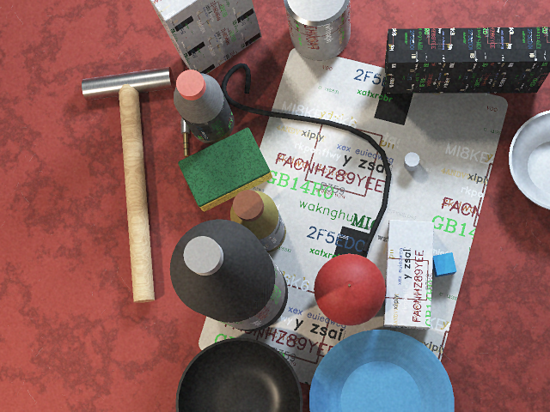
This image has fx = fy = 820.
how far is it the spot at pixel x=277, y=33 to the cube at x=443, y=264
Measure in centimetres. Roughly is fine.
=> 35 cm.
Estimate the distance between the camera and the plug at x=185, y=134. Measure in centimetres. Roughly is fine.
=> 100 cm.
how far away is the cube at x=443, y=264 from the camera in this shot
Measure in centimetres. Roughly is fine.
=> 92 cm.
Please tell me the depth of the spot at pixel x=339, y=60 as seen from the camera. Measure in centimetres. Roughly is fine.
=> 101 cm.
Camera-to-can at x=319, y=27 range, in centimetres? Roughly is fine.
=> 91 cm.
